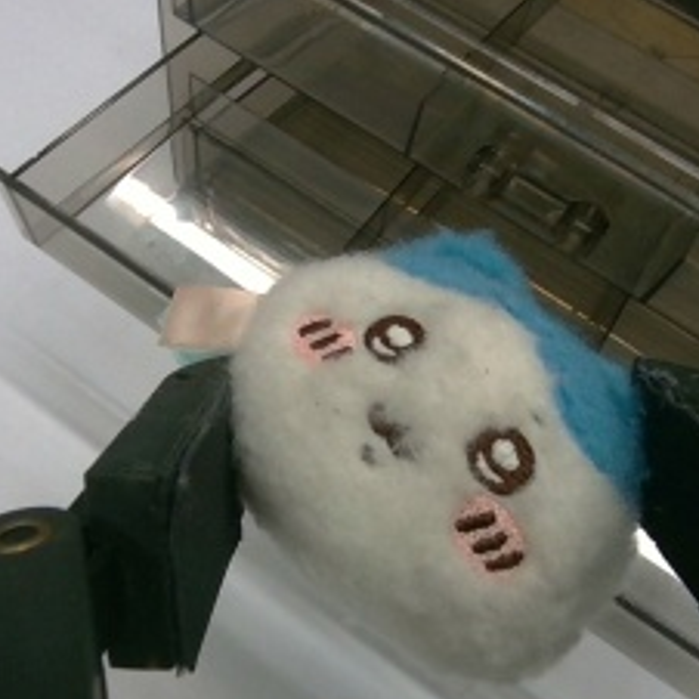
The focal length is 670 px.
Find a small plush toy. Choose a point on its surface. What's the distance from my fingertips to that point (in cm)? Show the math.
Where the fingertips would meet: pixel (429, 400), depth ≈ 11.2 cm
Small plush toy: pixel (437, 419), depth ≈ 7.0 cm
Forward = object depth - fingertip depth = 7.0 - 11.2 = -4.2 cm
Right of the fingertips ≈ -0.2 cm
Down from the fingertips ≈ -0.1 cm
Total distance = √(forward² + right² + down²) = √((-4.2)² + (-0.2)² + (-0.1)²) = 4.2 cm
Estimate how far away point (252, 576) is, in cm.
18.7
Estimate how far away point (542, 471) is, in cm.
6.8
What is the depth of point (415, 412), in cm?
7.1
